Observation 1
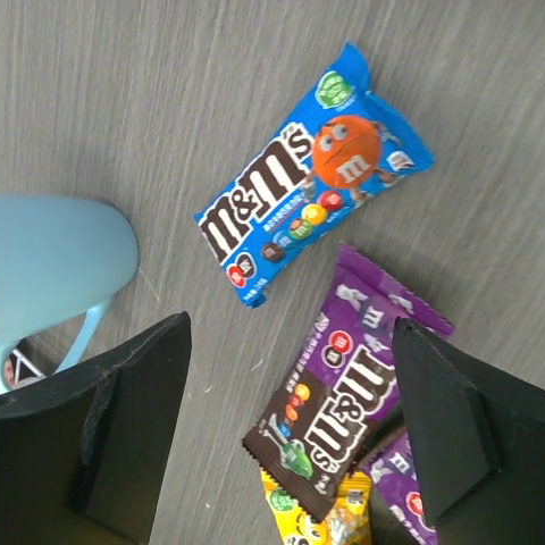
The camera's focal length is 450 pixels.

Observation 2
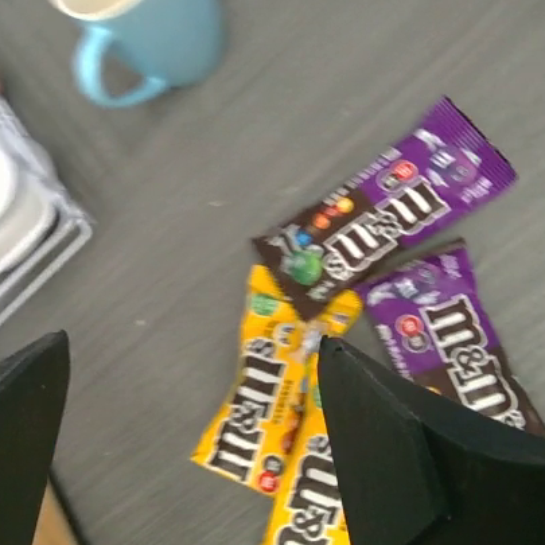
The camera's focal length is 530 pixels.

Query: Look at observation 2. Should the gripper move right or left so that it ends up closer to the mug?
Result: left
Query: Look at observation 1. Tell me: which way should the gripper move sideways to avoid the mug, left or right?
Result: right
